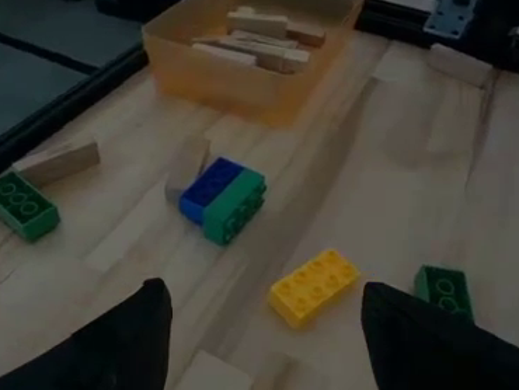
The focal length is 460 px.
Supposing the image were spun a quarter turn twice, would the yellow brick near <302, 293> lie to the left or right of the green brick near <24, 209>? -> left
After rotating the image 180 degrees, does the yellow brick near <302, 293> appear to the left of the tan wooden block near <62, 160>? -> yes
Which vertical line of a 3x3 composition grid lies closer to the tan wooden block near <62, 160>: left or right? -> left
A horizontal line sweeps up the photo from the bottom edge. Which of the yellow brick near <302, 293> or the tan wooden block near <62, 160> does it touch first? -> the yellow brick
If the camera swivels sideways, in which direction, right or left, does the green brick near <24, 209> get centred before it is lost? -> left
